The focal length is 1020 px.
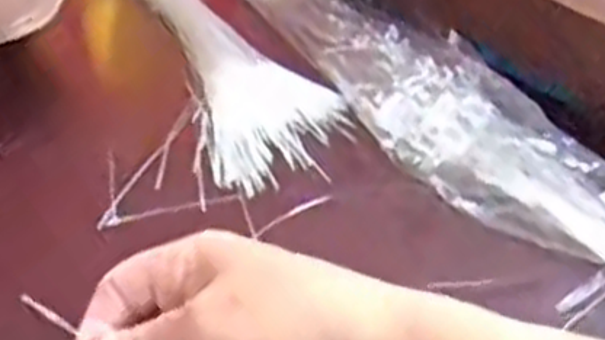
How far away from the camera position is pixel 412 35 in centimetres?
78.5

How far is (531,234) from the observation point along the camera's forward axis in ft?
1.900

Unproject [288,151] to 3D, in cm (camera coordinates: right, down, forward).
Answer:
(-0.9, -1.2, 68.4)

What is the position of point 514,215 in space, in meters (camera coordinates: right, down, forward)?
(0.123, 0.027, 0.588)

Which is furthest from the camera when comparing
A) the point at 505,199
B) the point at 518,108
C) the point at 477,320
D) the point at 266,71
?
the point at 266,71

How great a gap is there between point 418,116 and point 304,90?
0.326 feet

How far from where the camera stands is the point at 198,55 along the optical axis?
0.807 metres

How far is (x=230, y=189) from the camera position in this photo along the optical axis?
0.654 m

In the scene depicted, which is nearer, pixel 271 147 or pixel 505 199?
pixel 505 199

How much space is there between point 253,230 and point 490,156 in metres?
0.152

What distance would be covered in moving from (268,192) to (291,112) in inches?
3.56

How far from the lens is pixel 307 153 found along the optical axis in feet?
2.237

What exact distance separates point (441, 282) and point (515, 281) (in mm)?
41

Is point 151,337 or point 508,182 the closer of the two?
point 151,337

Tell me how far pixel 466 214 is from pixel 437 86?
14.8 cm

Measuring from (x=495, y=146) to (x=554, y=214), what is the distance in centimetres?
6.8

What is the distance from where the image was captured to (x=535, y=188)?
0.597m

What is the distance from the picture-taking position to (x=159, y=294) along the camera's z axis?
0.396m

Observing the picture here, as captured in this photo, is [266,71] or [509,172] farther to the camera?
[266,71]

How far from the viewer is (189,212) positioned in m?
0.640

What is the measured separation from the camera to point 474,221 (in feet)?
1.965

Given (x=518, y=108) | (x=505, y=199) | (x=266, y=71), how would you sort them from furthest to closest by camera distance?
(x=266, y=71), (x=518, y=108), (x=505, y=199)

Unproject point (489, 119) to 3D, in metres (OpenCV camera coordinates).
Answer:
(0.123, -0.033, 0.667)
